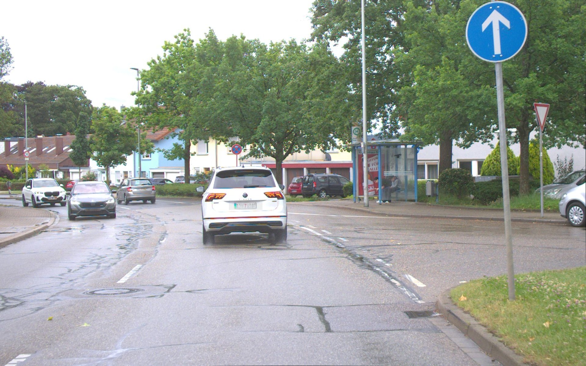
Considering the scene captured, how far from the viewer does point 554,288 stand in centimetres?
1129

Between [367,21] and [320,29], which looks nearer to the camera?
[367,21]

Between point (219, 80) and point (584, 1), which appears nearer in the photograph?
point (584, 1)

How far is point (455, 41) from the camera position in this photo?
32422 millimetres

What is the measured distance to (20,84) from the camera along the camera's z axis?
7374 cm

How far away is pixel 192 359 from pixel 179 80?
187ft

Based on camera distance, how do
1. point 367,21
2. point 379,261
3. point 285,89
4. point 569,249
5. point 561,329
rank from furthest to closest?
point 285,89
point 367,21
point 569,249
point 379,261
point 561,329

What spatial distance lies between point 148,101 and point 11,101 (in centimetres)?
963

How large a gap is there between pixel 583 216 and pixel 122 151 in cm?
5623

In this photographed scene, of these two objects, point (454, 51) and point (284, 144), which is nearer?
point (454, 51)

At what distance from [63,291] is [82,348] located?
4.85 m

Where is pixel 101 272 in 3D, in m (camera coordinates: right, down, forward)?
(-2.97, 1.45, 16.38)

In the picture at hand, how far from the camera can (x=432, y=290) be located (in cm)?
1296

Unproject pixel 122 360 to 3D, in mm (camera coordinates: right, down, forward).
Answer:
(-1344, 1431, 8323)

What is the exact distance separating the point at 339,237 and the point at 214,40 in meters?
47.2

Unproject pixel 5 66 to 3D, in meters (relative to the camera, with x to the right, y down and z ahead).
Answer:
(-19.11, -7.49, 69.97)

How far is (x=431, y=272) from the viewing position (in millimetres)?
15103

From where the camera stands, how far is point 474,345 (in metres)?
8.83

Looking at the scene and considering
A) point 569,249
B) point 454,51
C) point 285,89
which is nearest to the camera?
point 569,249

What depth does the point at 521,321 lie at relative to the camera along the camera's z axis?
29.3 feet

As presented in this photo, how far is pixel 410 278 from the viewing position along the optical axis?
1430cm

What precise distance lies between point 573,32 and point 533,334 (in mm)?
24294

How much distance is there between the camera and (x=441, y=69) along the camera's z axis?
33.2m
